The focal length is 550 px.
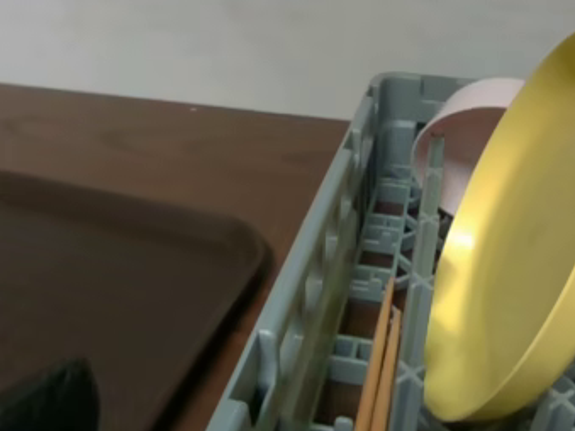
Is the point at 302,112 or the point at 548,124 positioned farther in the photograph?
the point at 302,112

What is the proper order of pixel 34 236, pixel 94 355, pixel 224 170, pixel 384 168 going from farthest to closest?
pixel 224 170
pixel 384 168
pixel 34 236
pixel 94 355

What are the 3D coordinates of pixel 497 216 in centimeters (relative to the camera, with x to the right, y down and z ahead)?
(12.2, 0.0, 30.6)

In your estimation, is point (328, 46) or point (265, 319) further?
point (328, 46)

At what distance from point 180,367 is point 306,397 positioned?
9.1 cm

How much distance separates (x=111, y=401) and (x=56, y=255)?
14.7 centimetres

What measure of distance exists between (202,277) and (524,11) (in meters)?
0.399

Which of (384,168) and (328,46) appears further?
(328,46)

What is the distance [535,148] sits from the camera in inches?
11.16

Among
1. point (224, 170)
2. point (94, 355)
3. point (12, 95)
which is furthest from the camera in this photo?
point (12, 95)

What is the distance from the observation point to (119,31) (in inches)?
24.68

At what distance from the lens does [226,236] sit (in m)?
0.426

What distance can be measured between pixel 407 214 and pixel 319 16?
0.803ft

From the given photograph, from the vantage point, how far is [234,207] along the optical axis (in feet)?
1.527

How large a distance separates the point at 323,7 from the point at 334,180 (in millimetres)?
320

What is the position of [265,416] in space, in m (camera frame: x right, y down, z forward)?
(-0.007, 0.073, 0.205)

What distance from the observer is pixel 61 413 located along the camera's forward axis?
0.089m

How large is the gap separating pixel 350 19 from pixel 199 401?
0.408 metres

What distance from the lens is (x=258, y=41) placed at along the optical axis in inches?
23.31

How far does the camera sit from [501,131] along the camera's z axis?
30.3cm

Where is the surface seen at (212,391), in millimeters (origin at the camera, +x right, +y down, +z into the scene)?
(-39, 95, 307)

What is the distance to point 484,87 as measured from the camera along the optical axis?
0.335 metres

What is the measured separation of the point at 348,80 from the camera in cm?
58.9
